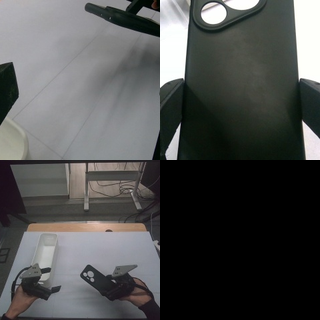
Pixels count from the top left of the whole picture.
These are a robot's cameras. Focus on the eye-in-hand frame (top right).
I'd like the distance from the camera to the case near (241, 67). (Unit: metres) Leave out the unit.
0.085
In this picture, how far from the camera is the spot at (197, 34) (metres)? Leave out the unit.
0.086
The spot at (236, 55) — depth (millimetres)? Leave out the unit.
86
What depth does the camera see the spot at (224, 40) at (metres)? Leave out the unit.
0.087
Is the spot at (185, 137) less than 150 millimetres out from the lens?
Yes
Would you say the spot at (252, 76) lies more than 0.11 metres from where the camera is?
No
